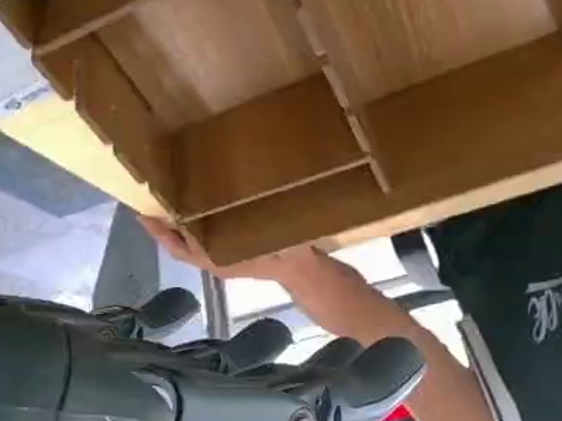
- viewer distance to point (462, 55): 29.5 centimetres
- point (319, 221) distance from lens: 29.4 centimetres
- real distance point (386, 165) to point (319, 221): 4.2 centimetres
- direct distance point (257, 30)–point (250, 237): 10.0 centimetres
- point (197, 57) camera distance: 28.6 centimetres
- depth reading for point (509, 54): 29.3 centimetres
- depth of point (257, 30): 27.8 centimetres
